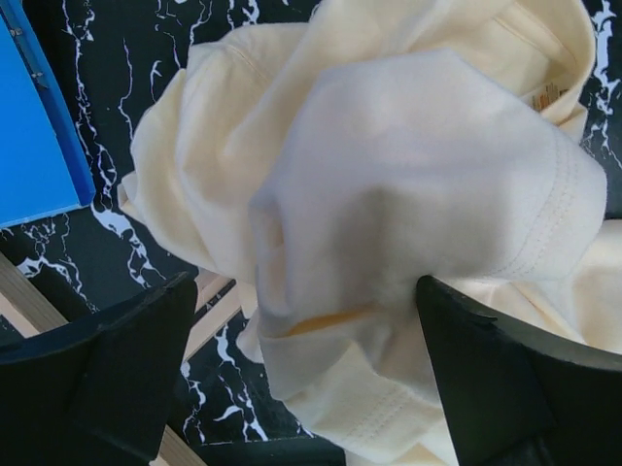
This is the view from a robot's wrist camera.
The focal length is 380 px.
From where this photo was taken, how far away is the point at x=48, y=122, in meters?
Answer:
0.229 m
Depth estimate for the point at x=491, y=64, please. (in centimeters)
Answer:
18.7 cm
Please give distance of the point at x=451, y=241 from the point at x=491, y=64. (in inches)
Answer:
4.5 in
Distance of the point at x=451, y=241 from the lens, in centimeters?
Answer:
12.7 cm
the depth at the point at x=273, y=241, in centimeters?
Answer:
14.7 cm
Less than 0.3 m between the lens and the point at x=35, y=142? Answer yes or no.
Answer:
yes
